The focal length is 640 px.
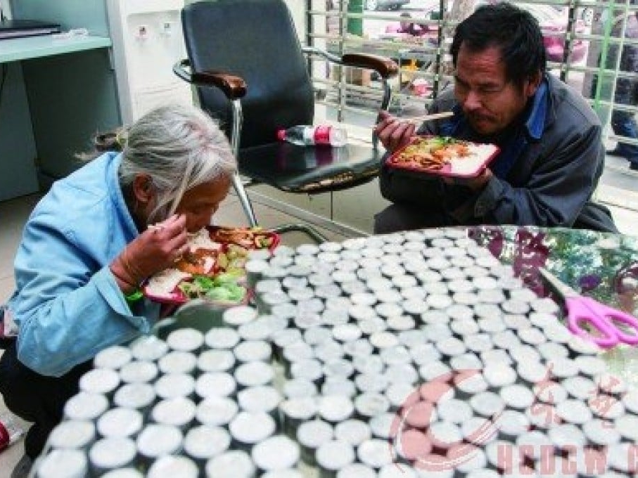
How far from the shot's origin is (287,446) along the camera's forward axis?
0.70 meters

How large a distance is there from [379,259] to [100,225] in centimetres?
49

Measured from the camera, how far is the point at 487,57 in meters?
1.43

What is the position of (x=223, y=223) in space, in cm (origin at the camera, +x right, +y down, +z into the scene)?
(-42, -7, 279)

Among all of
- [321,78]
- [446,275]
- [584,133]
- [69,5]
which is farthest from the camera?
[321,78]

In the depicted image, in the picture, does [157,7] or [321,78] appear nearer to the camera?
[157,7]

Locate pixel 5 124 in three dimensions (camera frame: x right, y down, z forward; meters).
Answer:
(-1.49, -0.54, 3.05)

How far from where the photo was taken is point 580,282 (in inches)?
44.8

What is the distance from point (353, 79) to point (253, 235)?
7.58 ft

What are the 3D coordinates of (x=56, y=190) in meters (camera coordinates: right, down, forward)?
(-0.47, -0.09, 1.16)

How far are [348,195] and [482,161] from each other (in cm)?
137

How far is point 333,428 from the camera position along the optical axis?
29.3 inches

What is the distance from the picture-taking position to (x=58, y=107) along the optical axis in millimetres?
2987

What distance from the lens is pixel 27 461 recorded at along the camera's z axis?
147cm

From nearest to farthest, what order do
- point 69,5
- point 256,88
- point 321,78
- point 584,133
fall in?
point 584,133 → point 256,88 → point 69,5 → point 321,78

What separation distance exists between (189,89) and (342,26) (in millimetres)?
753

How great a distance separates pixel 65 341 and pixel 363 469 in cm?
52

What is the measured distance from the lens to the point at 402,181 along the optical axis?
1.71 metres

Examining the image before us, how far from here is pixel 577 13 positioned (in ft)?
7.17

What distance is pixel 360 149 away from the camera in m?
2.23

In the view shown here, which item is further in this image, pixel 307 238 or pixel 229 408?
pixel 307 238

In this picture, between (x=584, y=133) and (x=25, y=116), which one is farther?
(x=25, y=116)

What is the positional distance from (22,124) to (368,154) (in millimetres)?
1882
